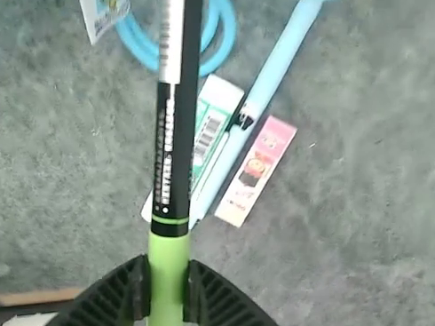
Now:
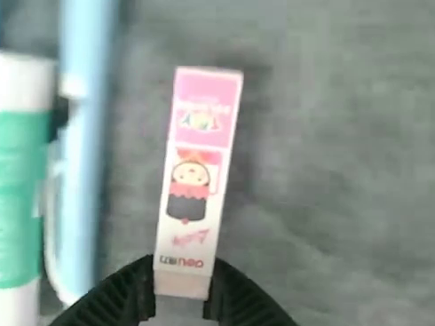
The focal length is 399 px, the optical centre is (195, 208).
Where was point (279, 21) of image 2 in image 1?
[349, 111]
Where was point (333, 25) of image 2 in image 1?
[372, 124]
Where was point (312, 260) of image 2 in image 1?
[312, 235]
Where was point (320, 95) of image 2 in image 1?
[352, 153]
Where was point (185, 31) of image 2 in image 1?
[305, 97]
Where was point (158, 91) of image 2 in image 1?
[279, 118]
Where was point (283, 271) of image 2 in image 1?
[295, 235]
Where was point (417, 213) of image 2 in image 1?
[371, 230]
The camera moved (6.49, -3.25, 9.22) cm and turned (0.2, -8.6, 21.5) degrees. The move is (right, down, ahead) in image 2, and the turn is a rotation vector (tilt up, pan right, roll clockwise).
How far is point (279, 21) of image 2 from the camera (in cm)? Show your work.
In image 1: (349, 111)
Lens distortion: small
With the camera's turn undone = (349, 111) rotated by (-0.2, 8.6, -21.5) degrees = (370, 42)
Disparity in x = 370 - 279 = 91 px
Pixels from centre = 370 - 195 = 175 px
Depth = (focal length · move right - pixels from centre · move ahead) / disparity = (399 · 6.49 - 175 · 9.22) / 91 = (2589.51 - 1613.5) / 91 = 976.01 / 91 = 10.7 cm
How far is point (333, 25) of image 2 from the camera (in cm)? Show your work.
In image 1: (372, 124)
Lens distortion: small
With the camera's turn undone = (372, 124) rotated by (-0.2, 8.6, -21.5) degrees = (400, 44)
Disparity in x = 400 - 333 = 67 px
Pixels from centre = 400 - 195 = 205 px
Depth = (focal length · move right - pixels from centre · move ahead) / disparity = (399 · 6.49 - 205 · 9.22) / 67 = (2589.51 - 1890.1) / 67 = 699.41 / 67 = 10.4 cm
